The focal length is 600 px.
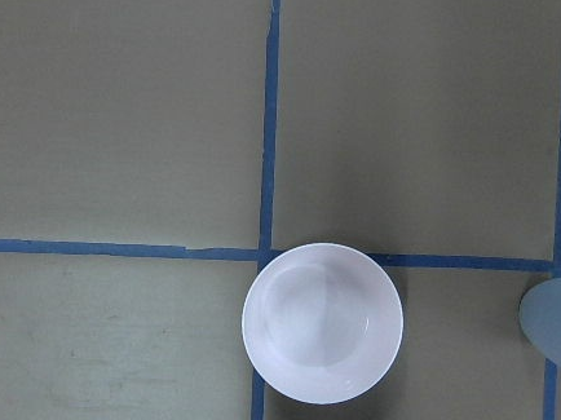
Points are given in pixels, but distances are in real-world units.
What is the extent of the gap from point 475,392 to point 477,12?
30.8 centimetres

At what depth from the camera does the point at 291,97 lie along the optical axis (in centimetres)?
48.7

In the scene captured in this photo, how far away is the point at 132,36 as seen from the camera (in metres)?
0.481

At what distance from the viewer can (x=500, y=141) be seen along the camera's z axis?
49.5cm

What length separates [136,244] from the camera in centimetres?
47.7

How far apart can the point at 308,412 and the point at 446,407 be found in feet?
0.371

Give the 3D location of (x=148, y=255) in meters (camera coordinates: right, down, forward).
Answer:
(-0.107, 0.036, 0.478)

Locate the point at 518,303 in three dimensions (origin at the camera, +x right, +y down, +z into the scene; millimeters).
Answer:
(194, 76, 494)

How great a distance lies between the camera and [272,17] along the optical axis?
0.488m

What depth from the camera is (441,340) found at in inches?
19.27

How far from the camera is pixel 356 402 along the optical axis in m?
0.484

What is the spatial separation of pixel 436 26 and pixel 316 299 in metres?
0.240

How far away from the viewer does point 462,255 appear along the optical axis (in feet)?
1.614

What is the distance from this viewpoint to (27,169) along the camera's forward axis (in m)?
0.474

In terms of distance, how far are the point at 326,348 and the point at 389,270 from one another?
0.081 metres

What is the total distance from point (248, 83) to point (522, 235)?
254mm

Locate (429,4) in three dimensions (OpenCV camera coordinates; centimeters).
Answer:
(12.0, -16.5, 49.5)

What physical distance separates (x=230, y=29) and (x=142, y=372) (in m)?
0.285
